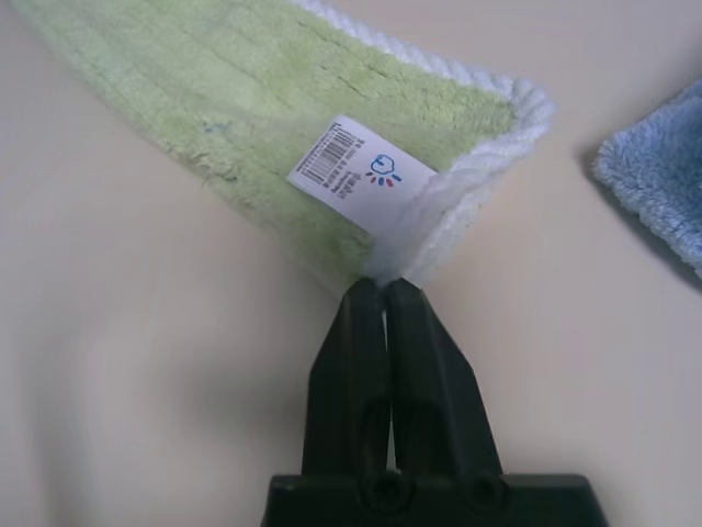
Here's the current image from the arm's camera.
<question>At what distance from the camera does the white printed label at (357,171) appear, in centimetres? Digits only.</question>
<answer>14.9</answer>
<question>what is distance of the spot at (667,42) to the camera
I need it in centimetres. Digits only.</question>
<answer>16.7</answer>
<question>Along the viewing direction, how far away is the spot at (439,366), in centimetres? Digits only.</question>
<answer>8.8</answer>
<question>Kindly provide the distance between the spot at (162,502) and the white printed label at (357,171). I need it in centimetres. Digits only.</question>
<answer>12.7</answer>
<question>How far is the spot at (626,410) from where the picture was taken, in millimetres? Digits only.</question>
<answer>130</answer>
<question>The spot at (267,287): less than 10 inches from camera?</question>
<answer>Yes</answer>
